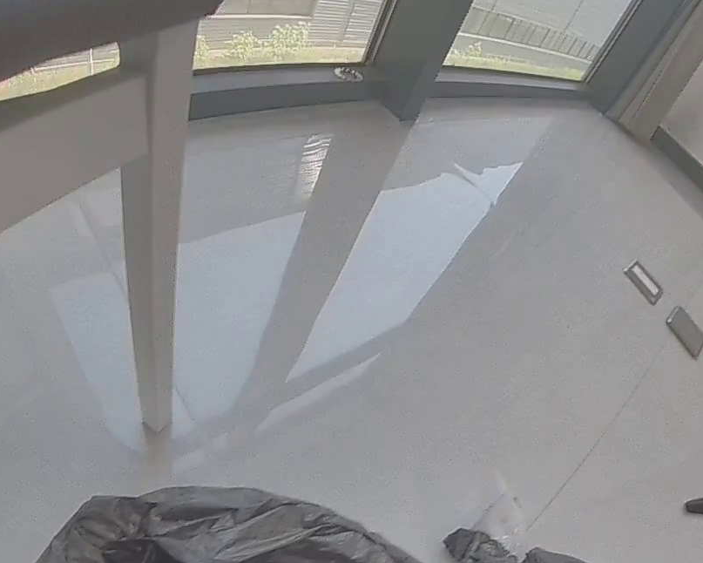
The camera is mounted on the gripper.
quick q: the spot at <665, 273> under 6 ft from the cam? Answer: yes
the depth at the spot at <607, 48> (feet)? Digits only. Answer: 6.3
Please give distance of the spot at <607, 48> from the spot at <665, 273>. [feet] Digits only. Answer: 4.4
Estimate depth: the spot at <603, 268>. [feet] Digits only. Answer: 3.4
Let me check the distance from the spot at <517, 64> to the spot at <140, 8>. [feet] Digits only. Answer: 5.8
